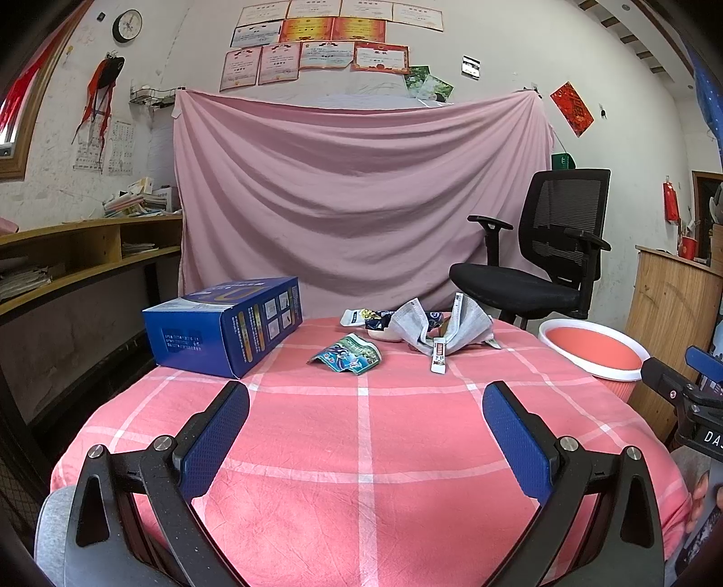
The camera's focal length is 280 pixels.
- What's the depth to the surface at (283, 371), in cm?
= 28.1
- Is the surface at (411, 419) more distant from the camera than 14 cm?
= Yes.
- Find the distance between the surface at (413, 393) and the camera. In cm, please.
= 24.7
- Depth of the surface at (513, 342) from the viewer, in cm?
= 37.9
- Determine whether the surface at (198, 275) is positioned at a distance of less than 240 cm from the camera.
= Yes.
